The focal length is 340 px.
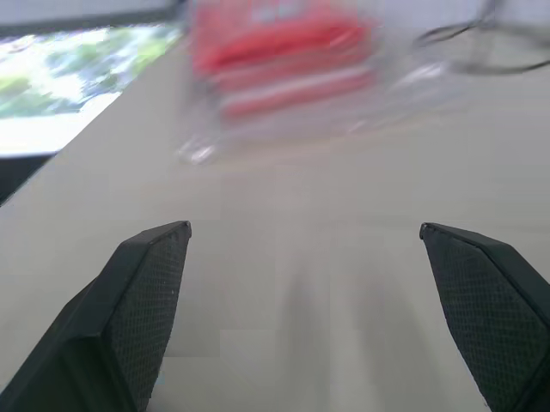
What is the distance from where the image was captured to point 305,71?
0.326 meters

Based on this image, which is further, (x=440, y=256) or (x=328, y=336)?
(x=328, y=336)

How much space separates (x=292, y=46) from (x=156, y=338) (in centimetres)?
31.7

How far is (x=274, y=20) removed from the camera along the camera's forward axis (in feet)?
1.210

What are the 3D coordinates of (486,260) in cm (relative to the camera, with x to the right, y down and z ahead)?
(4.5, 1.1, 7.2)

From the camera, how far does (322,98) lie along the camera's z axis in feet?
1.061

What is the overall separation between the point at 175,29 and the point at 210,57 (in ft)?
1.936

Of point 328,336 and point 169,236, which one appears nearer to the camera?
point 169,236

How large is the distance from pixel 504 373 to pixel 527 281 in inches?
0.73

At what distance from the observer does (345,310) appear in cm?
16.7

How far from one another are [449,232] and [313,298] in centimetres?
9.9

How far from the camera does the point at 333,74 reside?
323 mm

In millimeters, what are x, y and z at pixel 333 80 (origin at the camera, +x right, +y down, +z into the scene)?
(55, -121, 320)

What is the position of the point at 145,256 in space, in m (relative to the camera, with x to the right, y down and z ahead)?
(-0.027, 0.010, 0.071)

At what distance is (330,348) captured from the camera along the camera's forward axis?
0.154 metres

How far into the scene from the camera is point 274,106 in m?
0.326

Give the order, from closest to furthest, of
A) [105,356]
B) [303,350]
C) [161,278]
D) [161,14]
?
[105,356], [161,278], [303,350], [161,14]

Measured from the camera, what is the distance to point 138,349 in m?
0.065

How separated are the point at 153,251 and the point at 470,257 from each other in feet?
0.235

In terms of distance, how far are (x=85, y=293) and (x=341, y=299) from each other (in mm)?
133

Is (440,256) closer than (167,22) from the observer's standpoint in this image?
Yes

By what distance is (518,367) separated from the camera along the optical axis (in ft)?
0.202

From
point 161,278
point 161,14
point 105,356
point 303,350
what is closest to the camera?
point 105,356
